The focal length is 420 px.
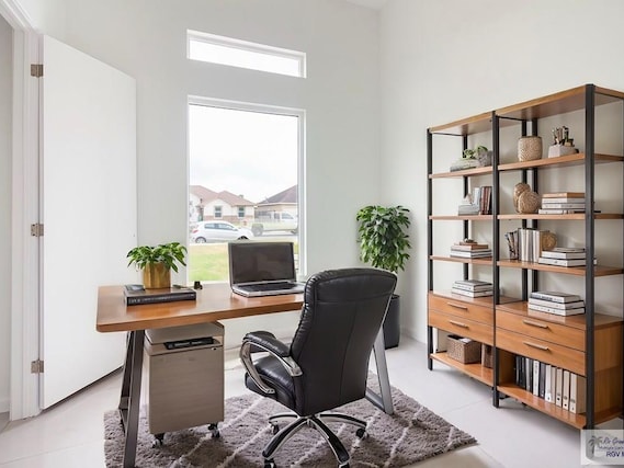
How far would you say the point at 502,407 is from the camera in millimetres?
2836

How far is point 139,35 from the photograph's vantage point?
3676 mm

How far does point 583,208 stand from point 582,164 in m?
0.41

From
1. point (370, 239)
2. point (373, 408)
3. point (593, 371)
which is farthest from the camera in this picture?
point (370, 239)

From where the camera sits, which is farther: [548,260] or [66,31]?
[66,31]

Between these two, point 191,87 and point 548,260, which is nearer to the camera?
point 548,260

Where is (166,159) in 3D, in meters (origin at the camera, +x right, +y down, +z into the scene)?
(-1.33, -0.68, 3.80)

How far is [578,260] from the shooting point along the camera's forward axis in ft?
8.03

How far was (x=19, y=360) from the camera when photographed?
8.91 feet

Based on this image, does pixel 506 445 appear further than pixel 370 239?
No

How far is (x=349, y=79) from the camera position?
15.1 ft

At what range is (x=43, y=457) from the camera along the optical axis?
7.39 ft

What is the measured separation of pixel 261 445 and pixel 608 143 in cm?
271

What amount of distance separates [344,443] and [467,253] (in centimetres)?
167

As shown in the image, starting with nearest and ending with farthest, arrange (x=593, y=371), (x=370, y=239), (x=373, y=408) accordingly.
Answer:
(x=593, y=371) < (x=373, y=408) < (x=370, y=239)

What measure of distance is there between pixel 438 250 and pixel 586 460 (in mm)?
2075

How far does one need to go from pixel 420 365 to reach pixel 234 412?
1.69 metres

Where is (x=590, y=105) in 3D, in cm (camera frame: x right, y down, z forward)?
(148, -68, 222)

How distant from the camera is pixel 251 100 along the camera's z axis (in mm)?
4152

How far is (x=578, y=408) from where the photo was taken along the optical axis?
2.41 metres

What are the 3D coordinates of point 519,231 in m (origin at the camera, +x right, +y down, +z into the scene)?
(1.46, -0.02, 2.95)

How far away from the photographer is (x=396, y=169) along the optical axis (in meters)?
4.51

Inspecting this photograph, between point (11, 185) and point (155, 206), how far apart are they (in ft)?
3.85
